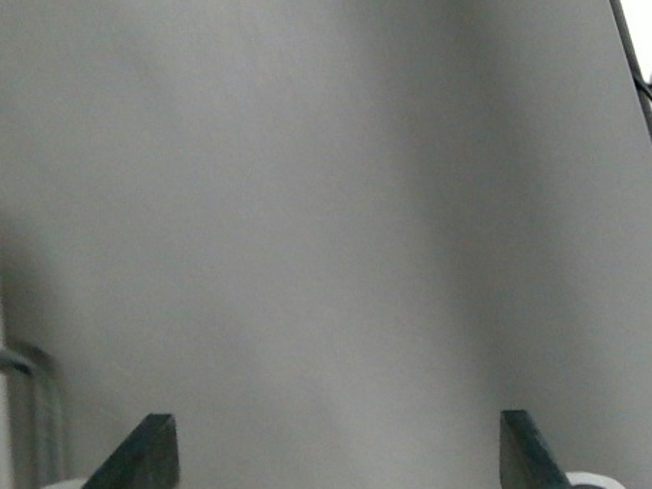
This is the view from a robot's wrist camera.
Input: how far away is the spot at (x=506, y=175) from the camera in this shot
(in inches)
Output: I'd estimate 16.6 in.
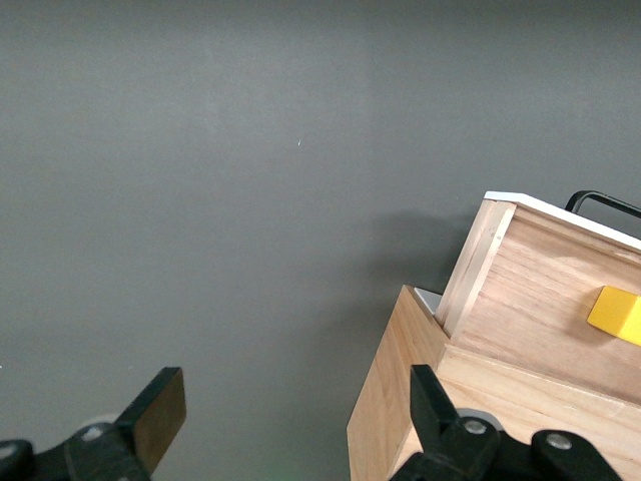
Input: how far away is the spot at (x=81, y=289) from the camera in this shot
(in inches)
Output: I'd estimate 23.1 in.
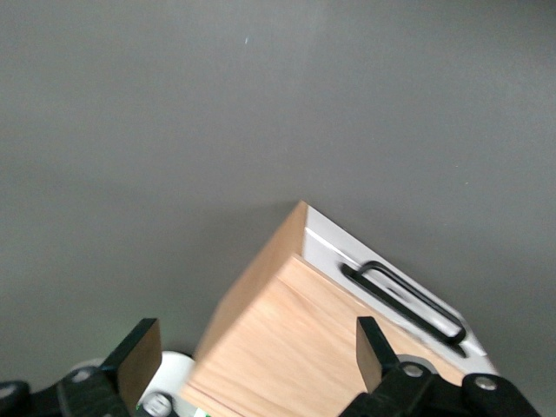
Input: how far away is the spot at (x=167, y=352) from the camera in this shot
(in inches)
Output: I'd estimate 27.0 in.
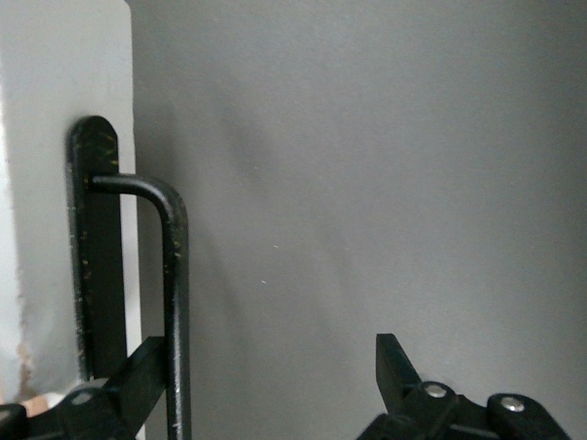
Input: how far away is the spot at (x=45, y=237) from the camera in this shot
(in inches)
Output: I'd estimate 4.8 in.
